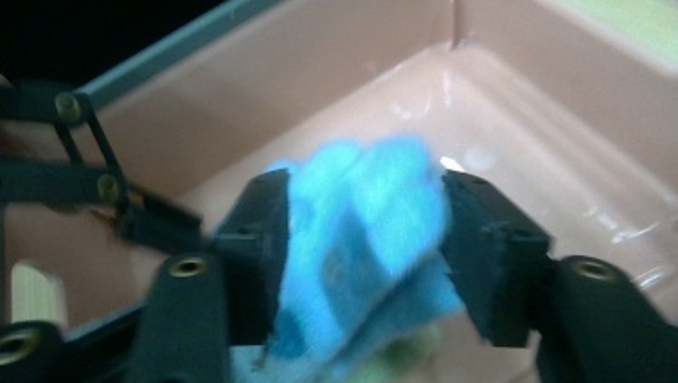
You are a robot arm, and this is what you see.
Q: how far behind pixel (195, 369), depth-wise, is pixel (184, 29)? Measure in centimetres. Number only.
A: 12.9
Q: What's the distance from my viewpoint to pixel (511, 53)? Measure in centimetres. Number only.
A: 21.7
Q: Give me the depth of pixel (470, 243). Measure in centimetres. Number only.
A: 8.3
